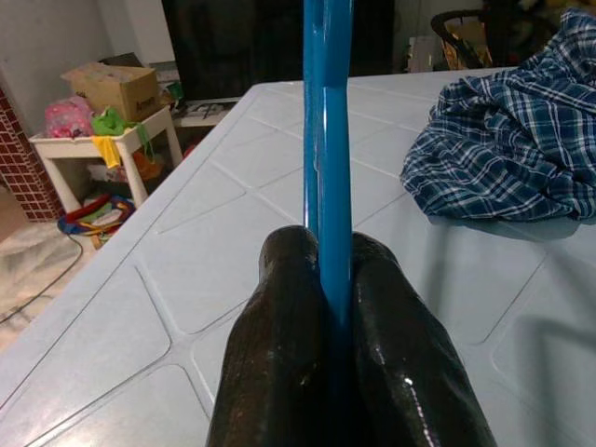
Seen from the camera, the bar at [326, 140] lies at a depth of 77 mm.
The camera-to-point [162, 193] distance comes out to 353 mm.
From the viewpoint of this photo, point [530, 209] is 242 mm away.
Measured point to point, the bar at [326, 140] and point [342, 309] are 34 mm apart.
